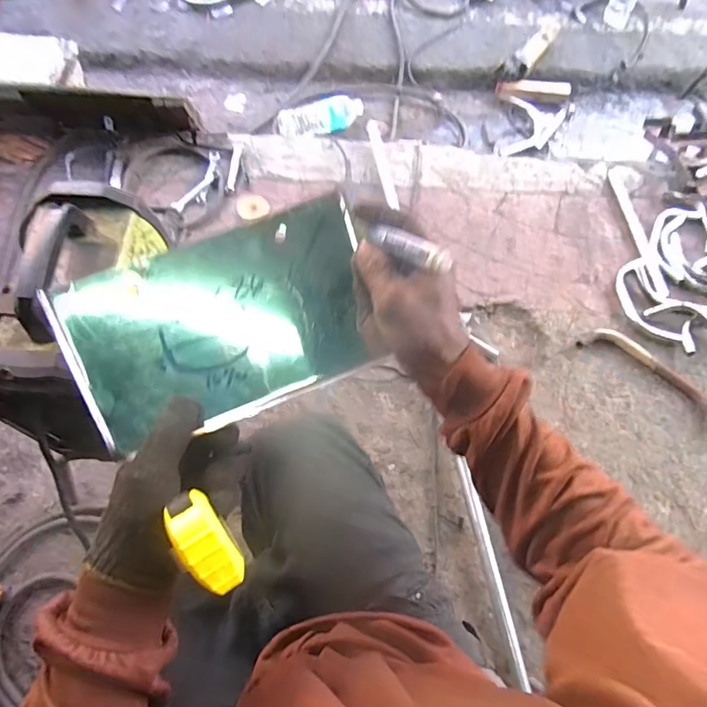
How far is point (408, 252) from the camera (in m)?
0.34
